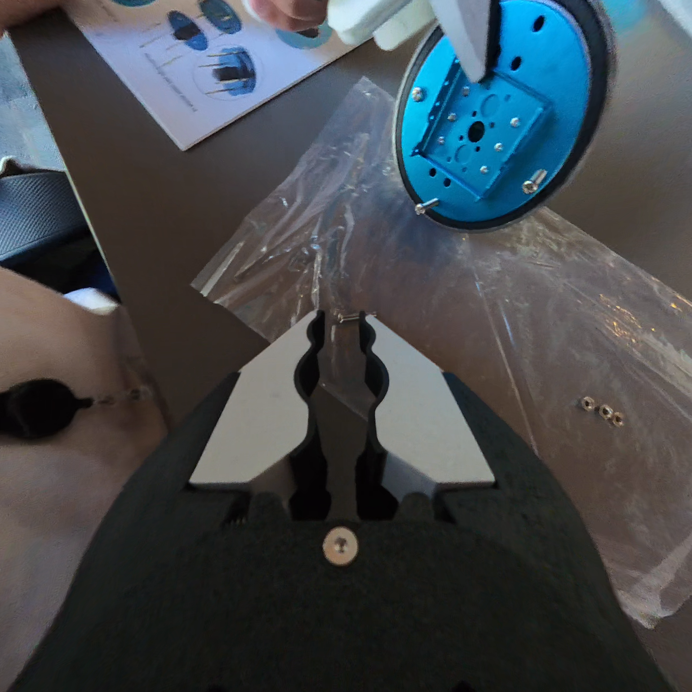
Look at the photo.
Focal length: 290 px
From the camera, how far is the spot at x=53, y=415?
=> Roughly 13cm from the viewpoint.
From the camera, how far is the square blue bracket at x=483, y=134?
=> Roughly 14cm from the viewpoint.
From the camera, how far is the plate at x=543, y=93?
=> Roughly 12cm from the viewpoint.
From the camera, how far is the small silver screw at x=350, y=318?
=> Roughly 17cm from the viewpoint.
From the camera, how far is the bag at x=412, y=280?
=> Roughly 17cm from the viewpoint.
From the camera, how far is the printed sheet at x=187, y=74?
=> Roughly 19cm from the viewpoint.
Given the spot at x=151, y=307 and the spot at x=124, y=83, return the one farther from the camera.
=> The farther one is the spot at x=124, y=83.
